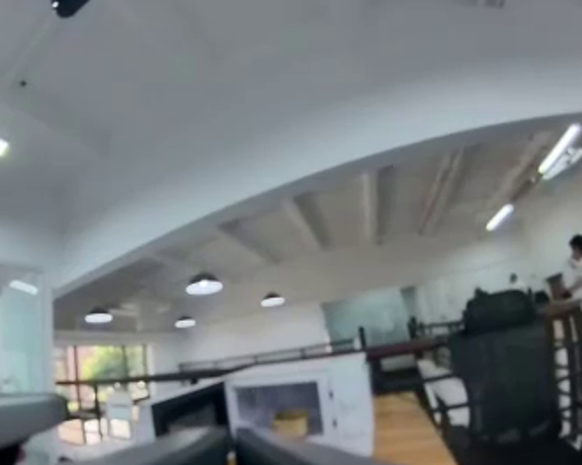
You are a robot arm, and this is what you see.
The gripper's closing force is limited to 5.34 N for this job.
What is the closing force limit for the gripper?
The closing force limit is 5.34 N.

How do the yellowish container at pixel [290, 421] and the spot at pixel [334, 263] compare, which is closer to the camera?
The yellowish container at pixel [290, 421]

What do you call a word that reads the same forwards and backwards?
A palindrome

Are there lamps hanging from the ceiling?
Yes, there are.

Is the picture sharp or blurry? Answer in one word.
Blurry

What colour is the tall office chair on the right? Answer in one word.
Black

